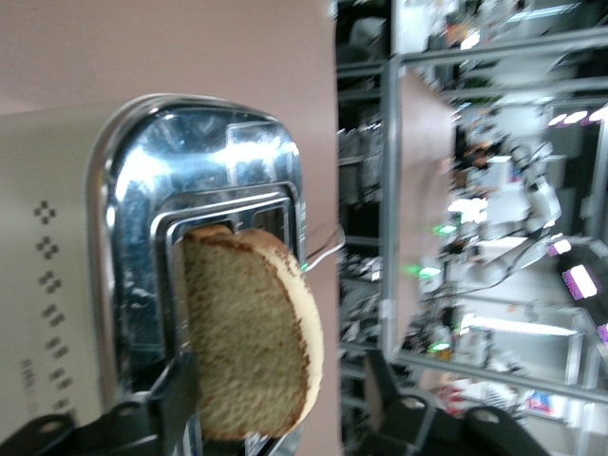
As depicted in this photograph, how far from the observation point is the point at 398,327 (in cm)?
164.2

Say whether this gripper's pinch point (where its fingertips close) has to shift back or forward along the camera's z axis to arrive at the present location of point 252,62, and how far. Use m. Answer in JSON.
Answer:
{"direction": "forward", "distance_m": 0.329}

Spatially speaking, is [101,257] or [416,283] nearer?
[101,257]

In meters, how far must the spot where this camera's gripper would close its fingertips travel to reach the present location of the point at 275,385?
0.010

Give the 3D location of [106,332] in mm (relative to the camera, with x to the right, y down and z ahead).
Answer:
(-70, 36, 128)

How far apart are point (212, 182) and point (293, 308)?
0.066 m

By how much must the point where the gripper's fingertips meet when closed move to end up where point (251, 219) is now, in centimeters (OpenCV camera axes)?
(-1.8, -6.5, 3.2)

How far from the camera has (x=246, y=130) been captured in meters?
0.185

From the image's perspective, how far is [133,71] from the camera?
33.0cm

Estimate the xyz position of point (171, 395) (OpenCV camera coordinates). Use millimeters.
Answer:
(-45, 55, 121)

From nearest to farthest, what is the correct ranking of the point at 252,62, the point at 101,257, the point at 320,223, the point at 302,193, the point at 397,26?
1. the point at 101,257
2. the point at 302,193
3. the point at 252,62
4. the point at 320,223
5. the point at 397,26

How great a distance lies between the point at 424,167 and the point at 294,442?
1854 millimetres

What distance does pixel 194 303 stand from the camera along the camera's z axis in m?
0.163

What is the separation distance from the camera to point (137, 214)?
5.11 inches

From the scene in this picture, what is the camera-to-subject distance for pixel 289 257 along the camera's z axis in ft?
0.545

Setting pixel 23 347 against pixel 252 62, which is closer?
pixel 23 347

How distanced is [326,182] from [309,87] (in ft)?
0.612

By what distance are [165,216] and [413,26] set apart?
1.656 meters

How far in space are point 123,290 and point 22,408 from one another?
8.6 cm

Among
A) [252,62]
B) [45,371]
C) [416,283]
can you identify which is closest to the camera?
[45,371]

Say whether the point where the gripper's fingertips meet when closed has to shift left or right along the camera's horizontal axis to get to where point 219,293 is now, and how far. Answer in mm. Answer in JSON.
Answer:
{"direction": "left", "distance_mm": 27}

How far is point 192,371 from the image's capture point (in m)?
0.143

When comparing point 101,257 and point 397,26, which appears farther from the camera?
point 397,26

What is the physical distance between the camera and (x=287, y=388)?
0.164 m

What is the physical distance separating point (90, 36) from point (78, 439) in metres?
0.305

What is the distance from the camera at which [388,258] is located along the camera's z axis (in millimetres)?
1473

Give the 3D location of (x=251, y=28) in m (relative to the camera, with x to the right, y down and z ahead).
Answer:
(-0.073, -0.268, 0.487)
